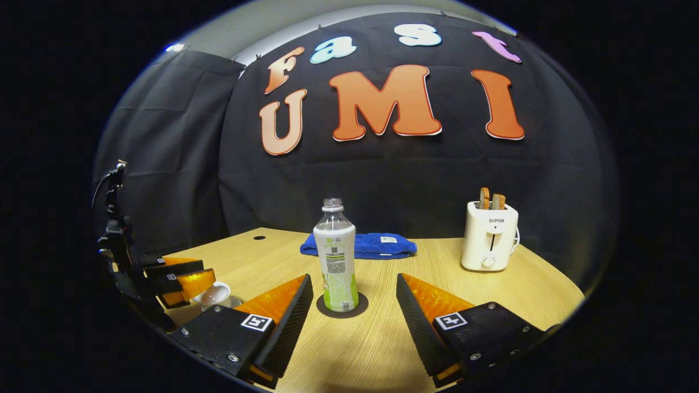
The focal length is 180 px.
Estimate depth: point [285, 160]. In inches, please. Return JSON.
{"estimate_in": 20.0}
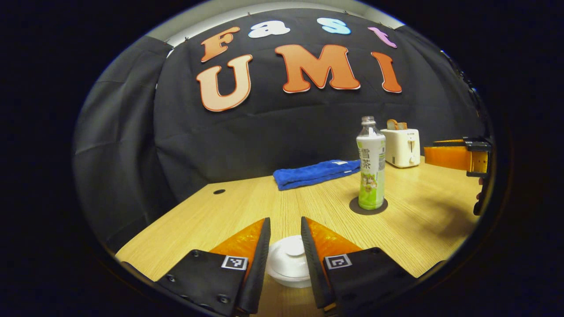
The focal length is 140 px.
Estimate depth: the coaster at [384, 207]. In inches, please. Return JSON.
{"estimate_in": 9.0}
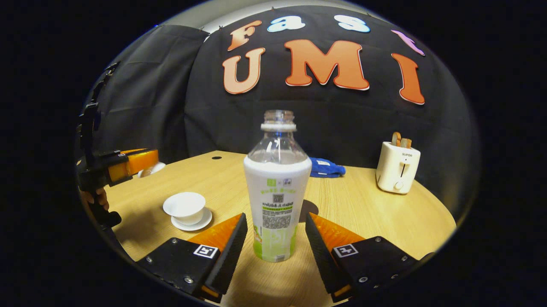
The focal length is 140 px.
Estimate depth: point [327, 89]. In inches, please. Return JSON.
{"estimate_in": 12.6}
